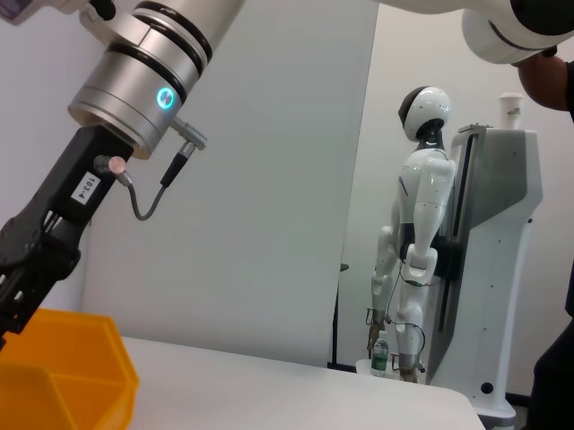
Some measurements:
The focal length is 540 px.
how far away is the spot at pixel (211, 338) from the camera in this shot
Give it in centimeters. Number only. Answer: 85.5
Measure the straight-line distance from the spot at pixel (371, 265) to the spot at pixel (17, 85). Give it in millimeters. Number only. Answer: 2184
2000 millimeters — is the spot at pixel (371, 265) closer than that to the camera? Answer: No.
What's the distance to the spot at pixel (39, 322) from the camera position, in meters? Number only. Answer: 0.518
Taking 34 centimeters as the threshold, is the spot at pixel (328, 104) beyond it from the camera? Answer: Yes.
